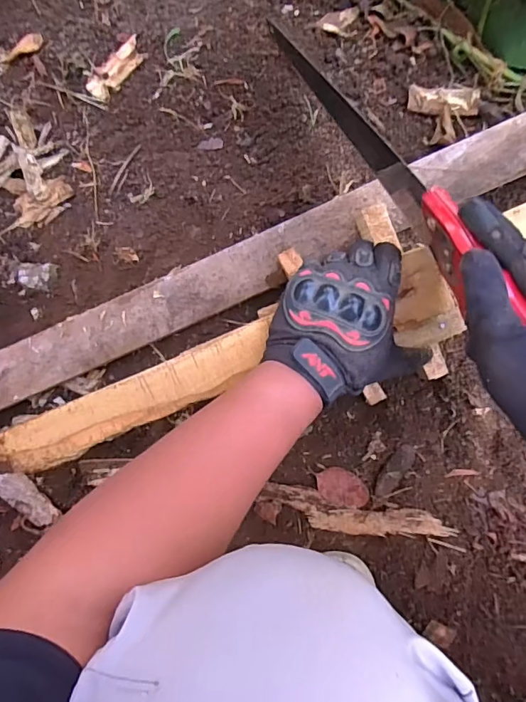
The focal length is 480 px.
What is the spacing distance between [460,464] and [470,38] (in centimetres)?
49.5

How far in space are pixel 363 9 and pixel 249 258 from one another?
381 millimetres

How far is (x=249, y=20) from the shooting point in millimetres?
626

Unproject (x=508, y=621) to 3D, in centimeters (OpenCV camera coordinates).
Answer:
(27.0, 29.7, 52.9)

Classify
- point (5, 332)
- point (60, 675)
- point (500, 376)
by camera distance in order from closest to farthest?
point (60, 675), point (500, 376), point (5, 332)

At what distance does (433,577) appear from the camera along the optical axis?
533 mm

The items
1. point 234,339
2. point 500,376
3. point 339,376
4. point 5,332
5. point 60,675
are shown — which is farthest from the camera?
point 5,332

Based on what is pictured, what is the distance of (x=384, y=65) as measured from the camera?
0.599 meters

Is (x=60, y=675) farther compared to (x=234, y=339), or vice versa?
(x=234, y=339)

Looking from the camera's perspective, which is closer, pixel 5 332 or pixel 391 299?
pixel 391 299

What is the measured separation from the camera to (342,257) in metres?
0.430

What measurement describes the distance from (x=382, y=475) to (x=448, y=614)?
16.7 centimetres

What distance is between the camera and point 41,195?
589mm

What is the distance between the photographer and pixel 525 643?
53.1cm

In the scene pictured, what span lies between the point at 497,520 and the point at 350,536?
16.1 centimetres

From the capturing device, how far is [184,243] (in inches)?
22.31

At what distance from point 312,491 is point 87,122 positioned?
53.2cm

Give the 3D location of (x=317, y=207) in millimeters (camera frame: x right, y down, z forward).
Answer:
(61, -160, 537)

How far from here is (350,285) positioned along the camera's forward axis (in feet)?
1.323

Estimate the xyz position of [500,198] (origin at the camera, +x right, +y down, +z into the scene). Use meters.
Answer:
(0.276, -0.177, 0.559)

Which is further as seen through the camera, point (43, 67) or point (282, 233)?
point (43, 67)

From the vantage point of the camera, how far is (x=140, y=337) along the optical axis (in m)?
0.552

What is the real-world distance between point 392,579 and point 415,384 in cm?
21.8
